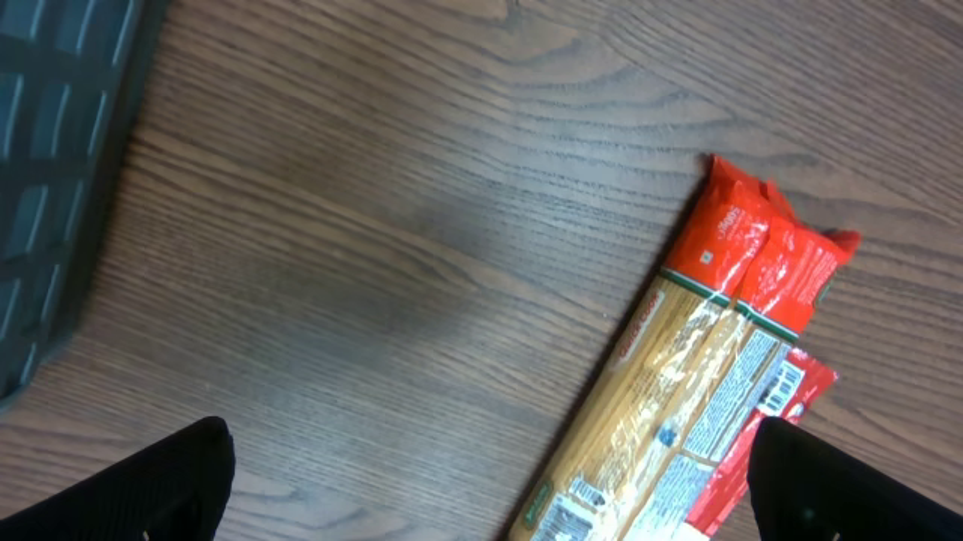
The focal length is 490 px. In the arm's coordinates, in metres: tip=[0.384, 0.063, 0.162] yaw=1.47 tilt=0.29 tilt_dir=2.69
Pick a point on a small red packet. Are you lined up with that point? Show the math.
Small red packet: at (804, 380)
Going straight down, the gripper lands at: (450, 275)
Error right in the image ≈ 0.212 m
Error up in the image ≈ -0.065 m
Image right, in the arm's axes = (cos(yaw), sin(yaw)) = (cos(1.47), sin(1.47)) = (0.101, 0.995)
Image up, in the arm's axes = (-sin(yaw), cos(yaw)) = (-0.995, 0.101)
Move = error right · image right + error up · image up = 0.212 · (0.101, 0.995) + (-0.065) · (-0.995, 0.101) = (0.086, 0.204) m
Goal = tip + move = (0.384, 0.063) + (0.086, 0.204) = (0.470, 0.267) m
Length of the move = √(0.086² + 0.204²) = 0.221 m
Lined up (within 0.02 m)? 0.221 ≥ 0.02, so no
